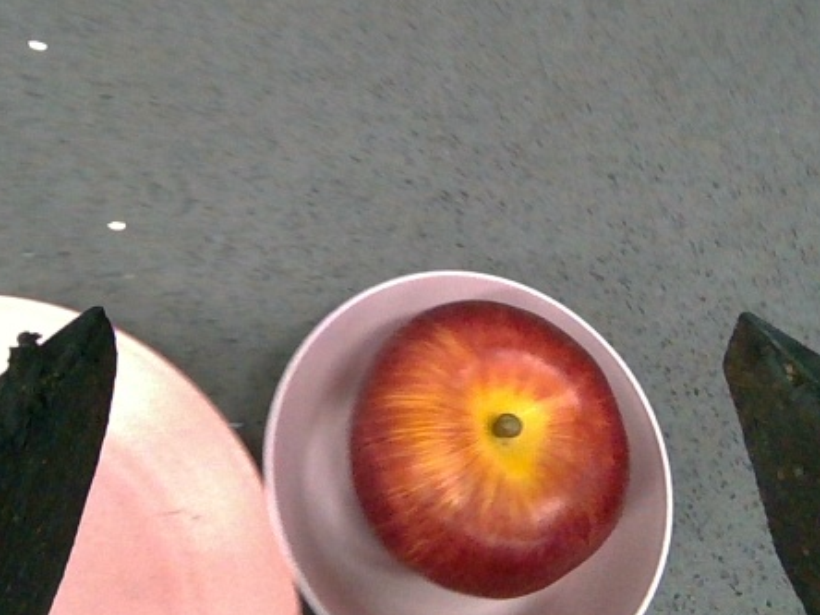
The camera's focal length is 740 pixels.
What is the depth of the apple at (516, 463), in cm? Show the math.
Actual span ≈ 7.6 cm
Endpoints: (362, 386), (619, 515)
Span in pixels = sqrt((619 - 362)^2 + (515 - 386)^2) = 288 px
Depth = focal length * actual span / span in pixels = 740 * 7.6 / 288 = 19.5 cm
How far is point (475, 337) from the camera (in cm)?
20.5
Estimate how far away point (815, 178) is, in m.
0.347
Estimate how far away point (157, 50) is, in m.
0.349
